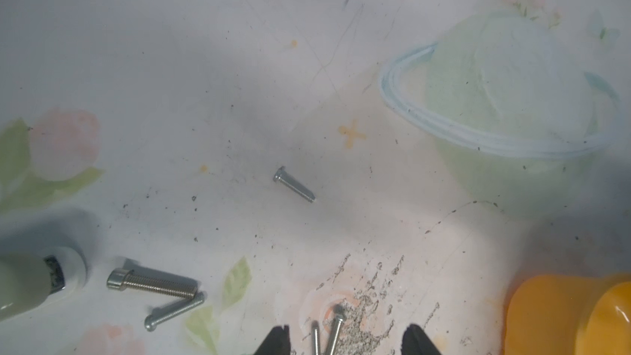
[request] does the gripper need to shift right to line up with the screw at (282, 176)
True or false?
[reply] False
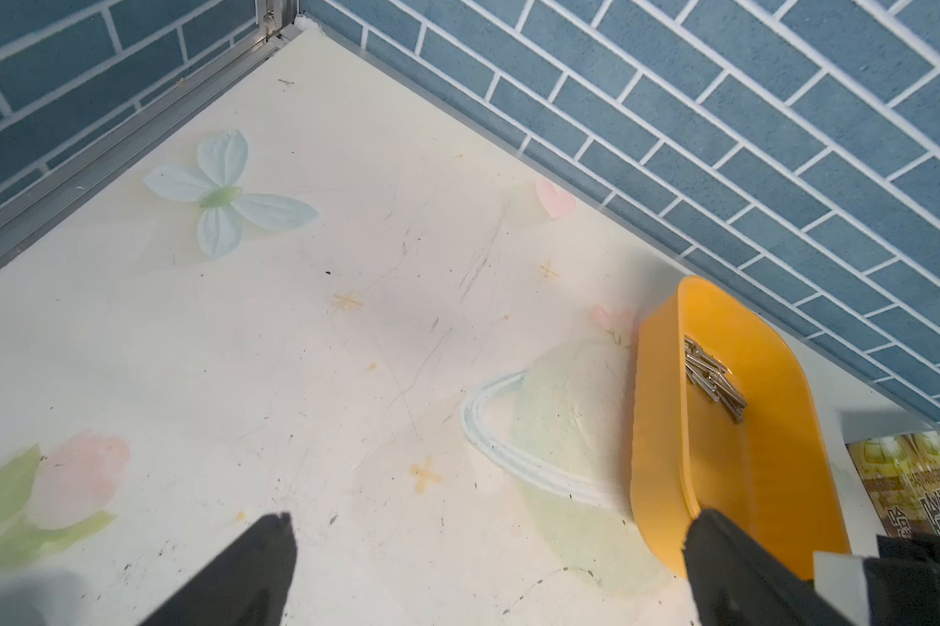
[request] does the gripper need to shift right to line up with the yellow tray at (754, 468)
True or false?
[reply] True
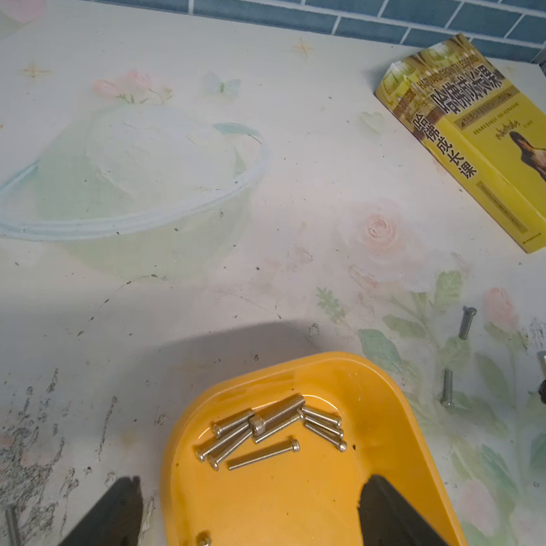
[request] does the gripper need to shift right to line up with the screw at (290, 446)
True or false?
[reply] True
